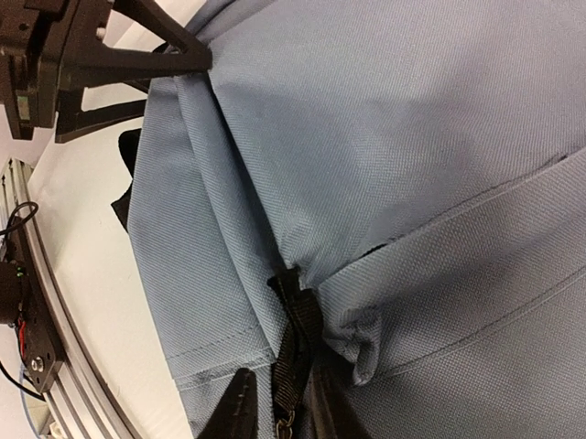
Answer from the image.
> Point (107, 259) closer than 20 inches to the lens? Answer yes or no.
Yes.
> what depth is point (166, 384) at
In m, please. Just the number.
0.175
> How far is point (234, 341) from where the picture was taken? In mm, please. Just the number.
122
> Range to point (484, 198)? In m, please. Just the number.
0.093
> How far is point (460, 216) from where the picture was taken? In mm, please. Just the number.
95
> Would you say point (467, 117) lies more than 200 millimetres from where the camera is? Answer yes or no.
No.
